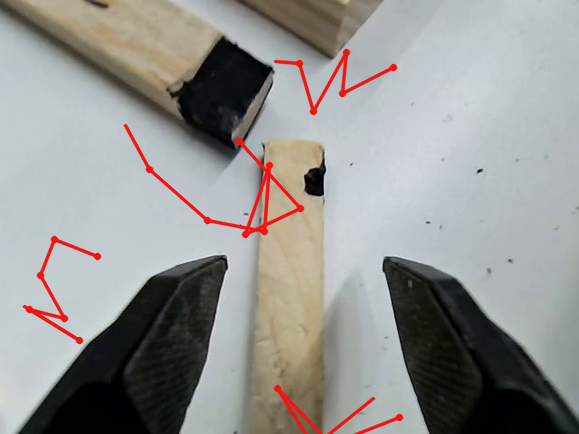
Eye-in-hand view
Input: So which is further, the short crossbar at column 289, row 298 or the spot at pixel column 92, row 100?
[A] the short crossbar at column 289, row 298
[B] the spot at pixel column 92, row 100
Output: B
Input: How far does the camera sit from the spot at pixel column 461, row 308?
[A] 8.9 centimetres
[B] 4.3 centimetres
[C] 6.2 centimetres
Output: C
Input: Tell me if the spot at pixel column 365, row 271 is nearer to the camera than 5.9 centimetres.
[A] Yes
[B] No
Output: B
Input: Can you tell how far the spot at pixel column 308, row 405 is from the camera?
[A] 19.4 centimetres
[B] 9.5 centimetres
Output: B
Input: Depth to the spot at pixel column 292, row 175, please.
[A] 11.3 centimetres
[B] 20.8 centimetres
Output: A
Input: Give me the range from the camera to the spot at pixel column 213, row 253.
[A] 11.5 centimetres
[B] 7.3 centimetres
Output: A
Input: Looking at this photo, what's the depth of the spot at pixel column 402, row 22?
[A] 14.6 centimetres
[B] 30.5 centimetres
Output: A
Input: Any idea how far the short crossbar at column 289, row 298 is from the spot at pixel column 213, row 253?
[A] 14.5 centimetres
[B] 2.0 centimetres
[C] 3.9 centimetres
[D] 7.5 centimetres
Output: C
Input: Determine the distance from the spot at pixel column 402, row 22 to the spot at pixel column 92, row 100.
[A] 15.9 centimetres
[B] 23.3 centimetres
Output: A
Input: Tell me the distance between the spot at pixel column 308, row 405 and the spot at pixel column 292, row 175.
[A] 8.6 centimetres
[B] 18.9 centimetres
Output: A
